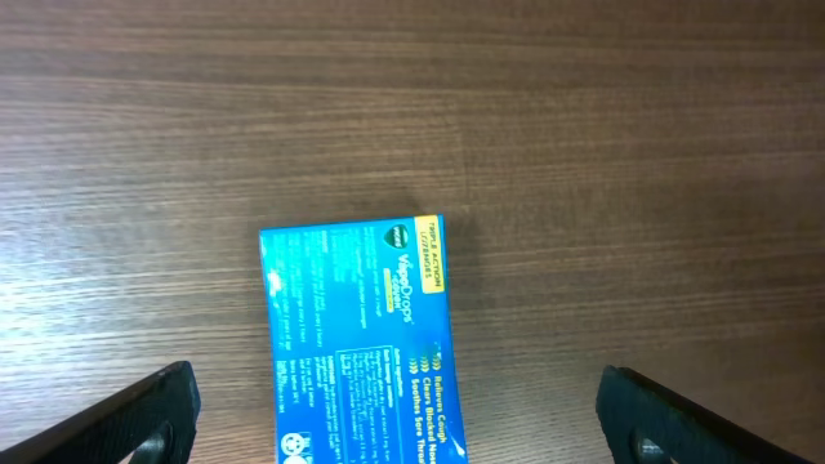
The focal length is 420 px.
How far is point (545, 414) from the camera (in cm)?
21.9
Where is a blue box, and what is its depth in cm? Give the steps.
Pixel: (368, 410)
Edges: (274, 354), (450, 338)
Size in pixels = √((450 - 274)² + (354 - 338)²) = 177 px
Real size ≈ 7.7 cm
Depth = focal length · real size / size in pixels = 420 · 7.7 / 177 = 18.3 cm
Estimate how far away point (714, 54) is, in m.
0.255
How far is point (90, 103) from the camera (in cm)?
20.7
